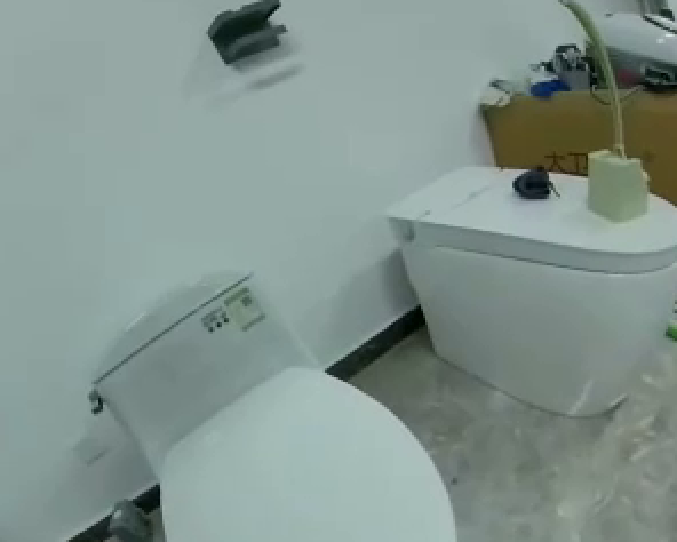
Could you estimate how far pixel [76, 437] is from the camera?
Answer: 702 millimeters.
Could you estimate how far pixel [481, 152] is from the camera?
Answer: 1425 millimeters.
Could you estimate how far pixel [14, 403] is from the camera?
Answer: 597 millimeters.
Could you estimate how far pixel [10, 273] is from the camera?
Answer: 594 millimeters.
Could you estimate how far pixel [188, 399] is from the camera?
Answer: 568 millimeters.
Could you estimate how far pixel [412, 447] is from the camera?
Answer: 403 millimeters.
